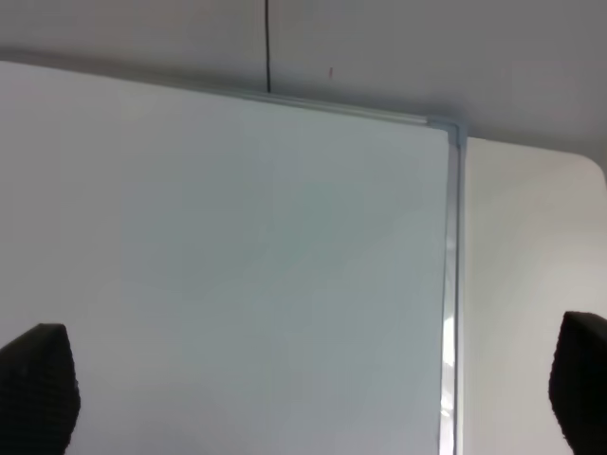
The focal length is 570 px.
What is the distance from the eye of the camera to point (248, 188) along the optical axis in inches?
24.67

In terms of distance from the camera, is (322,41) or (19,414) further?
(322,41)

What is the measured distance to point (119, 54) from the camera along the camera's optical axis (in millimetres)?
669

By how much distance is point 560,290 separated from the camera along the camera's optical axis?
583mm

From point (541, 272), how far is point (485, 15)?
0.875 ft

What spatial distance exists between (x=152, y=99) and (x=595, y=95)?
0.50 m

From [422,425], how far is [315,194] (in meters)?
0.27

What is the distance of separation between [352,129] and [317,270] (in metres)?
0.21

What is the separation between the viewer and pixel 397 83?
658 mm

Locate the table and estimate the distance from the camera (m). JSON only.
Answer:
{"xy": [531, 285], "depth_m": 0.585}

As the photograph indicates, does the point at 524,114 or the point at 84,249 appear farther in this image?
the point at 524,114

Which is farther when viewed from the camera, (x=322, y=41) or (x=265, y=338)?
(x=322, y=41)

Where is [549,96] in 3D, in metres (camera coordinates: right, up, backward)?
(0.279, 0.151, -0.647)

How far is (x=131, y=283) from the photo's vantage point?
0.54 m

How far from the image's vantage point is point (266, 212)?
61.1 cm

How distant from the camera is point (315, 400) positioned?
1.568 ft

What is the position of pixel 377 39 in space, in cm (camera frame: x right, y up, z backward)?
(8.2, 20.5, -61.3)

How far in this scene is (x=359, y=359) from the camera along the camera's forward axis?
1.664 feet
